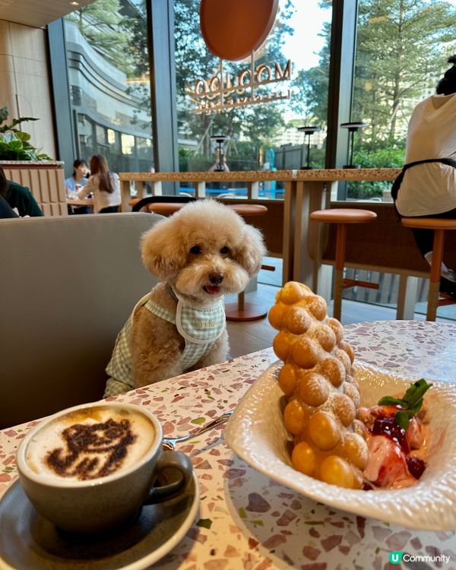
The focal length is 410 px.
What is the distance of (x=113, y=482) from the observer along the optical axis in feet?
1.07

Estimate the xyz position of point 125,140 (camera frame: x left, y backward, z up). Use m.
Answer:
(1.43, -5.75, 2.02)

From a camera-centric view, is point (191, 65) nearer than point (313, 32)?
No

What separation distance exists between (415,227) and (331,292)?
1.51 metres

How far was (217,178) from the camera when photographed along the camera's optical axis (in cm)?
324

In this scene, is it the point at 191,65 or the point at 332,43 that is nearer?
the point at 332,43

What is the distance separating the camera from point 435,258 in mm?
2107

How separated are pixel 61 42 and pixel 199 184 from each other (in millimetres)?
4347

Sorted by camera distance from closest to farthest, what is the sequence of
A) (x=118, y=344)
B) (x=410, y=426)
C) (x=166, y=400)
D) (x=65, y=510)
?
(x=65, y=510), (x=410, y=426), (x=166, y=400), (x=118, y=344)

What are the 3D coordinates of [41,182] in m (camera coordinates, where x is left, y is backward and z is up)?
(1.53, -3.38, 0.84)

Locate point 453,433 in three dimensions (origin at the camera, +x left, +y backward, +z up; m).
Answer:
(-0.23, -0.42, -0.15)

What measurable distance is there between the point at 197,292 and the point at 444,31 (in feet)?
9.48

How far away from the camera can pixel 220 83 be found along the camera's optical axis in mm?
3758

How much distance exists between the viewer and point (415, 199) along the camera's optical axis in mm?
2107

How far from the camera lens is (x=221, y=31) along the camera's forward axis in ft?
11.7

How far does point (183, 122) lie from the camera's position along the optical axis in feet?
16.4

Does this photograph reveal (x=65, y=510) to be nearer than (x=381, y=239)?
Yes

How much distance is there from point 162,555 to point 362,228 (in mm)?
3066

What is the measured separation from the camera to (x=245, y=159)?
13.8 feet

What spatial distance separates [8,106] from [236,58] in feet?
14.5

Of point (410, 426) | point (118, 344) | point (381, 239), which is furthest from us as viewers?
point (381, 239)

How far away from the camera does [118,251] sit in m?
1.22

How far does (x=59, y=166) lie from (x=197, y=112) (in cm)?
152
